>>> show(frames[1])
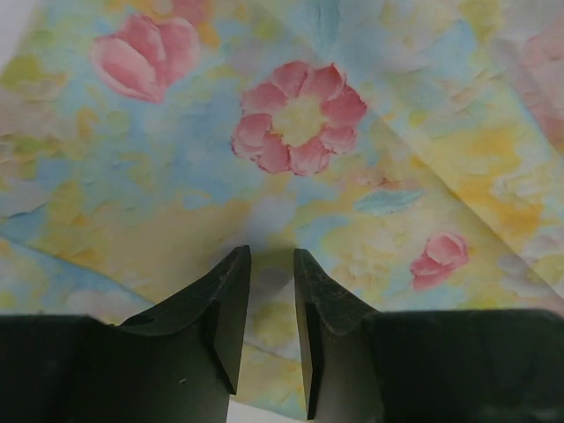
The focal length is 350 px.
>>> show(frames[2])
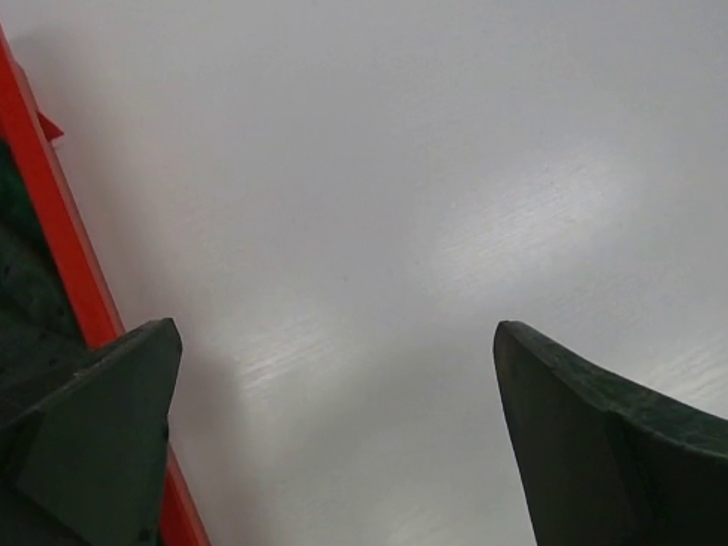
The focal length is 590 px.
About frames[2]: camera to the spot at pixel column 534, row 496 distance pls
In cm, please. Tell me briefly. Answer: It's 11.8 centimetres away.
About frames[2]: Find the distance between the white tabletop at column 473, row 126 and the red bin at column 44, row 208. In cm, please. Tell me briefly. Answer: Straight line: 24.6 centimetres.
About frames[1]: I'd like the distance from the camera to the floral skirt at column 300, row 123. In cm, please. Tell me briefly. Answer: I'd estimate 13.6 centimetres.
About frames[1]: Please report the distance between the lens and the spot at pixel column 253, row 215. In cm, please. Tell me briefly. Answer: That's 14.7 centimetres.
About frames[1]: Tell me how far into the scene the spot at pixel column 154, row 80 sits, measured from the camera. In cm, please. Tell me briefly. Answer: Around 12.5 centimetres.
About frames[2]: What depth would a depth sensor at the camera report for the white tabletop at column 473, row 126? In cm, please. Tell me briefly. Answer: The camera is 36.4 centimetres from the white tabletop at column 473, row 126.
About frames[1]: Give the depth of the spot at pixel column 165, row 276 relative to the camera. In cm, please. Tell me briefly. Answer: Approximately 15.4 centimetres.
